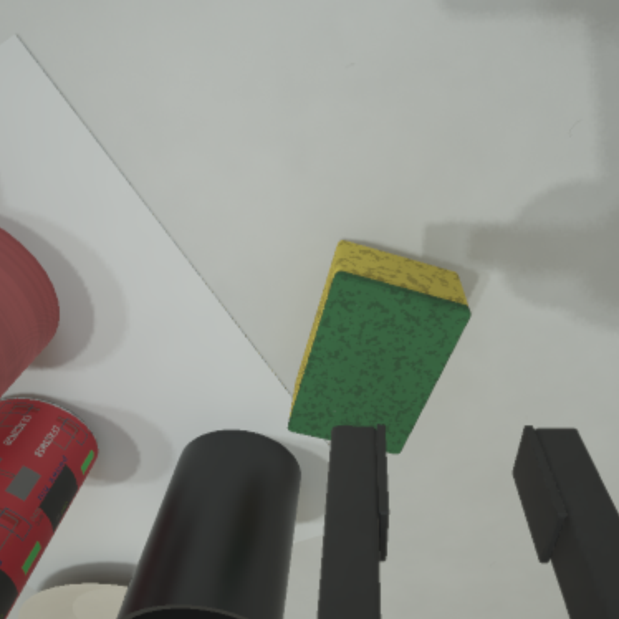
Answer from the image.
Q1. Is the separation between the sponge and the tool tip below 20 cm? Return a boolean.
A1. true

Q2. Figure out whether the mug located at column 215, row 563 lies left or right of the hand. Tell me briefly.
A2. It's left for the mug located at column 215, row 563.

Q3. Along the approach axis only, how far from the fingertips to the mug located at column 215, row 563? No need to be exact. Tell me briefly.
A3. 4 cm more.

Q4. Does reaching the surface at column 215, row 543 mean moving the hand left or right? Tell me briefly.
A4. Left for the surface at column 215, row 543.

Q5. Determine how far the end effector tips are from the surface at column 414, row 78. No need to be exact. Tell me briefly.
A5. Roughly 14 cm.

